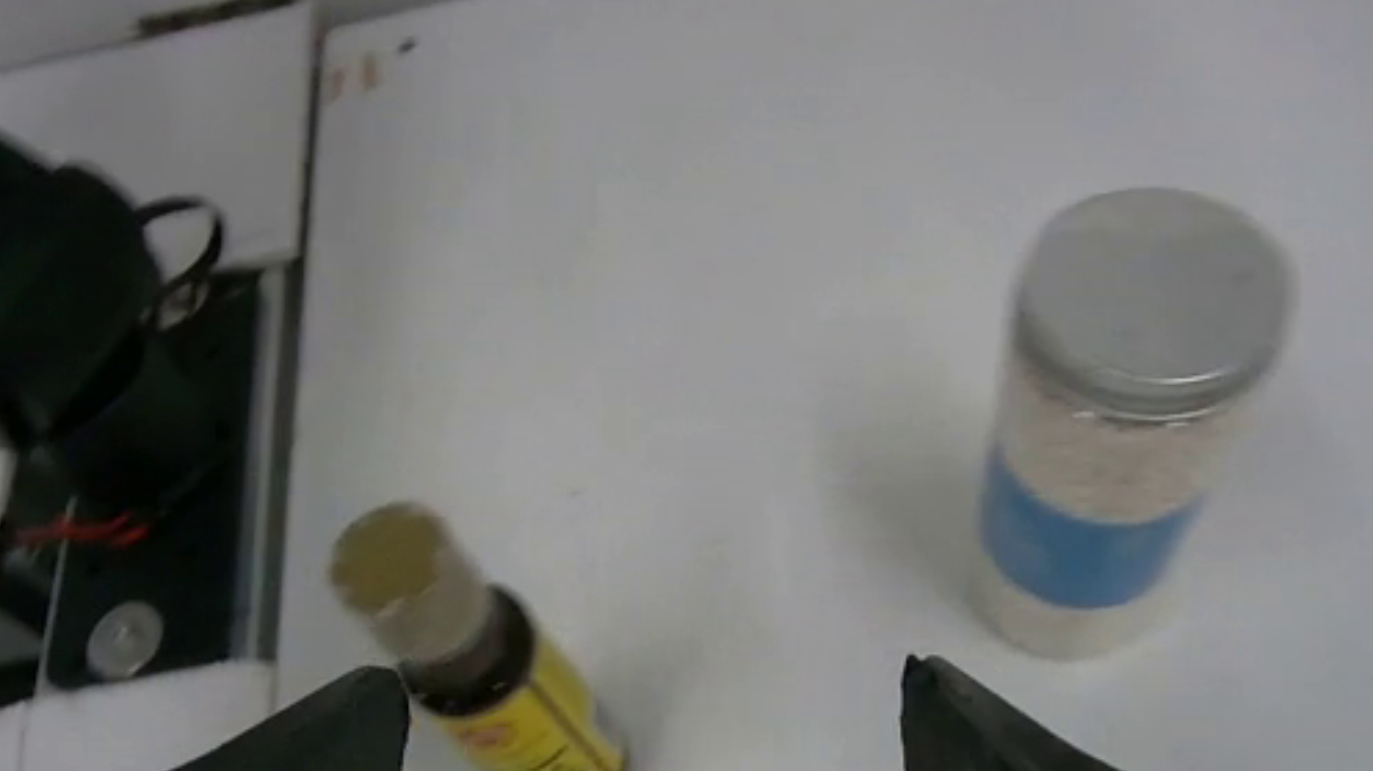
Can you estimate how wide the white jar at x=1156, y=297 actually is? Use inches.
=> ~2.2 in
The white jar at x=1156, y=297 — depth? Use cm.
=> ~23.3 cm
